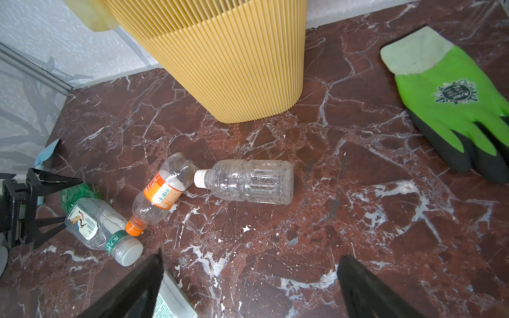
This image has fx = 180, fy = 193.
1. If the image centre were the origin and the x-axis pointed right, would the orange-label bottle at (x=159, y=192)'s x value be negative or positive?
Negative.
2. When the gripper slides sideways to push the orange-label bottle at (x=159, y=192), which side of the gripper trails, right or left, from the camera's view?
Right.
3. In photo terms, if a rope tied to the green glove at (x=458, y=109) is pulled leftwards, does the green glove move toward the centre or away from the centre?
Toward the centre.
